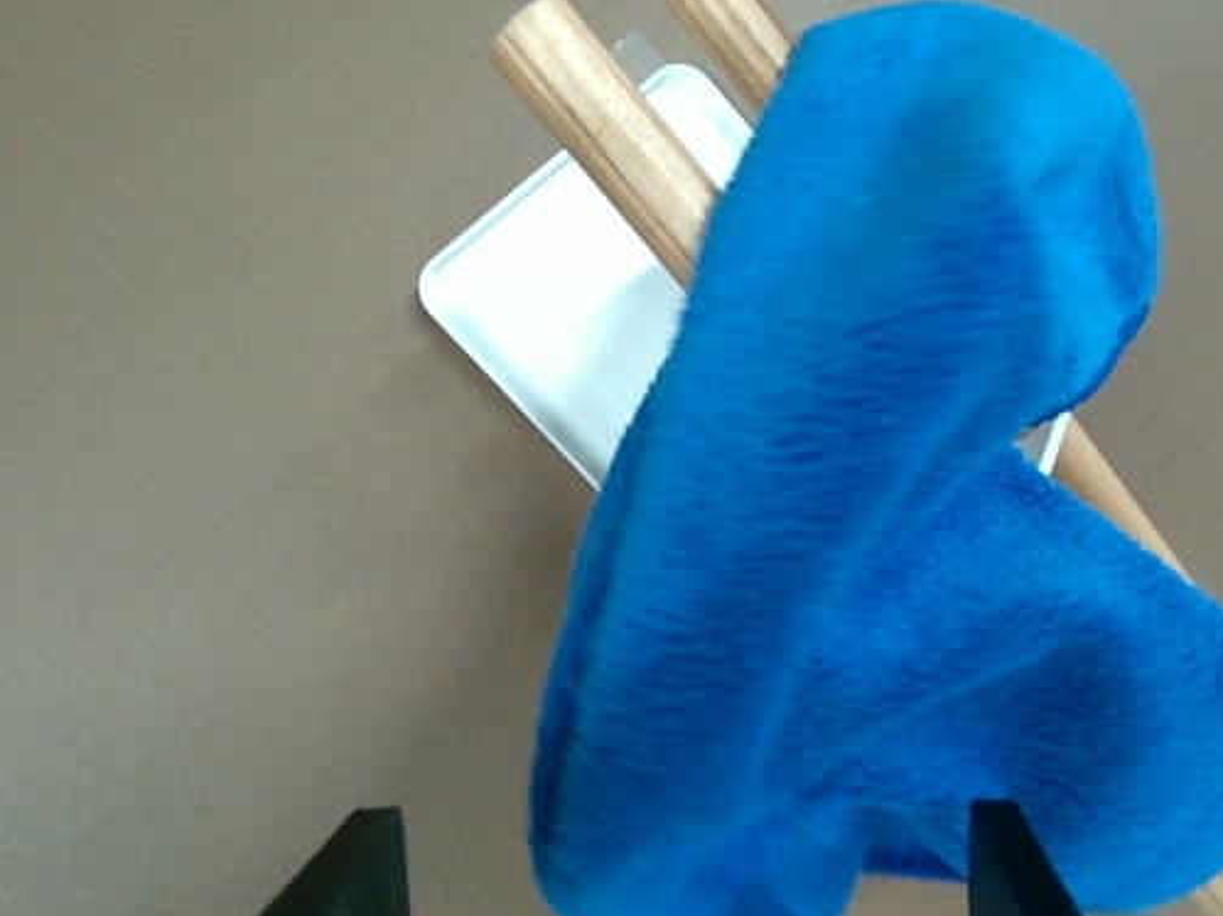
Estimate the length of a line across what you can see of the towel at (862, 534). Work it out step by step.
True size ~ 13.4 cm
Edge pixels: (782, 79), (923, 875)
Apparent size = sqrt((923 - 782)**2 + (875 - 79)**2) = 808 px
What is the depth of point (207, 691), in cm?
25.2
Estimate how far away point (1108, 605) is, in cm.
14.1
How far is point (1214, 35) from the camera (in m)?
0.335
